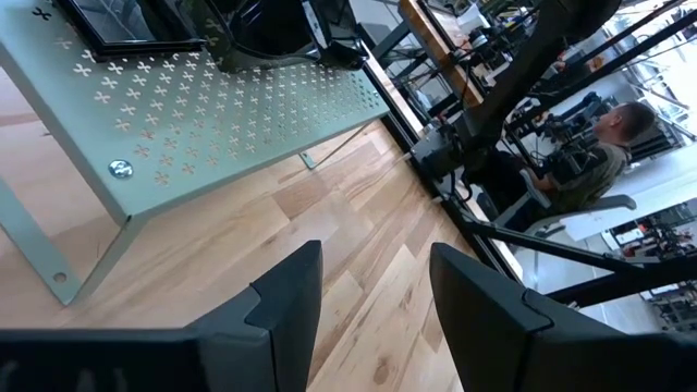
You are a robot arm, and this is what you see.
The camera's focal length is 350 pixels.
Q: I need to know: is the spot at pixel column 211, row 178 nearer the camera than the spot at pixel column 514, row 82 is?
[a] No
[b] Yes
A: b
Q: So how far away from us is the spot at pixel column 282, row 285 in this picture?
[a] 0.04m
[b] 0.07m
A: b
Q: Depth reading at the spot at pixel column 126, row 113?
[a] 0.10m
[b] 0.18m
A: b
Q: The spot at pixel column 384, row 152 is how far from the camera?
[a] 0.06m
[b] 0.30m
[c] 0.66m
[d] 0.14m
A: c
